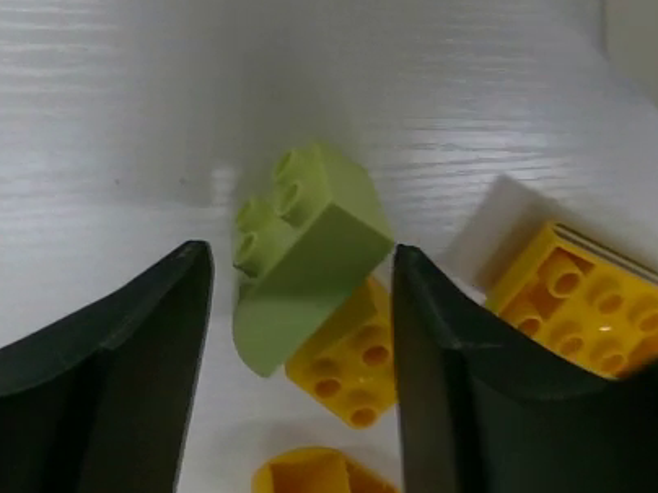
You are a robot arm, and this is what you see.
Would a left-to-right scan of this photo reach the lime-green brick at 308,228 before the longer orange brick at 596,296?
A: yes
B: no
A
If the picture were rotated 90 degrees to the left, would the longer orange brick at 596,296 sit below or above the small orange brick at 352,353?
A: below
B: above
B
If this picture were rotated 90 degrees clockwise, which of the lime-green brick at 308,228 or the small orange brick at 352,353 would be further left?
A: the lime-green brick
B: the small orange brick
B
